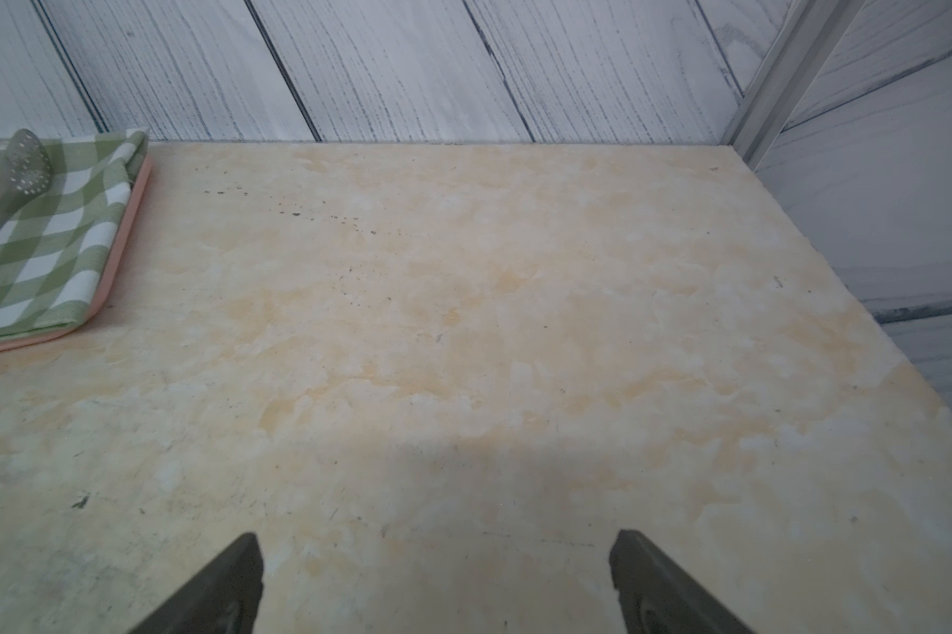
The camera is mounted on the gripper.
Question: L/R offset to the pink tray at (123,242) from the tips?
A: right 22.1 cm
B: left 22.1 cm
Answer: B

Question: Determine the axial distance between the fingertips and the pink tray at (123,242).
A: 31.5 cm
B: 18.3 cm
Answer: B

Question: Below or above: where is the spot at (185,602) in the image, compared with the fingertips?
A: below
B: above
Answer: A

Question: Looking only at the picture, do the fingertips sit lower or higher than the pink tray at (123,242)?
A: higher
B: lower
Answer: B

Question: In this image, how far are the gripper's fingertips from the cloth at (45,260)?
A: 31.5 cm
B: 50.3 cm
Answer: A

